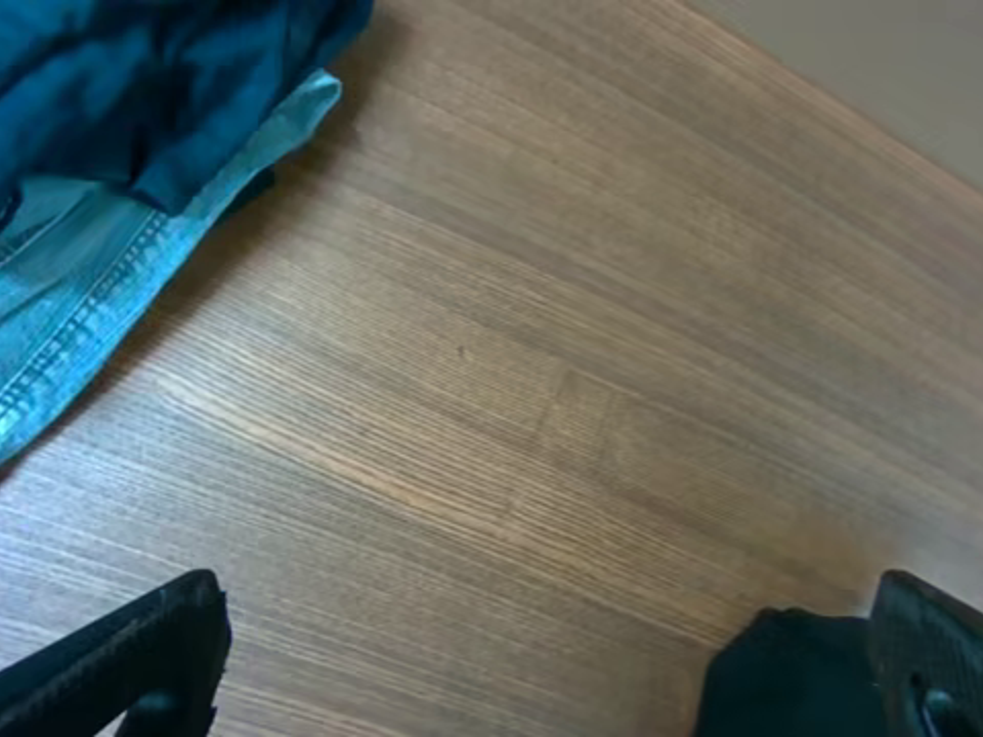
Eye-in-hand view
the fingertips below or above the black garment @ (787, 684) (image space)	above
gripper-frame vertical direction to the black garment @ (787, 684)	down
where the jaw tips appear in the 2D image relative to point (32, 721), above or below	above
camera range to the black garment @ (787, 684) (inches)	13.0
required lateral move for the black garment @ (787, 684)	right
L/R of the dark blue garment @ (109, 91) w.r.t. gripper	left
